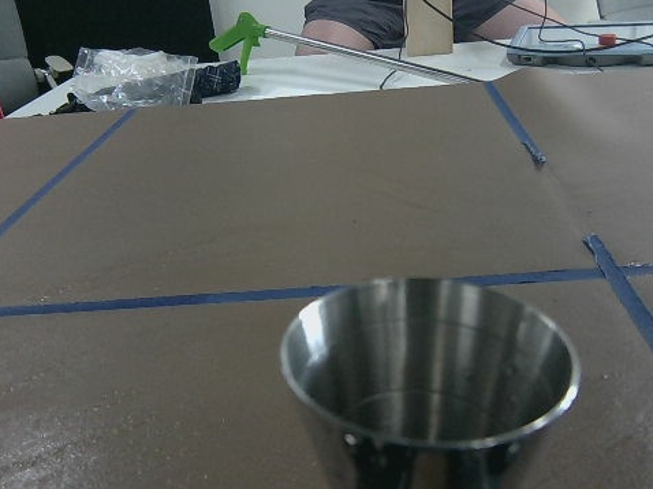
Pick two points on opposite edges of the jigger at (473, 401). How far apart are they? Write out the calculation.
True size ≈ 7.4 cm
Edge pixels: (298, 401), (571, 401)
Size in pixels = 571 - 298 = 273 px
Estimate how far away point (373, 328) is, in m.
0.210
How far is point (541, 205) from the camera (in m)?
0.429
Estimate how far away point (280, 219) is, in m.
0.445
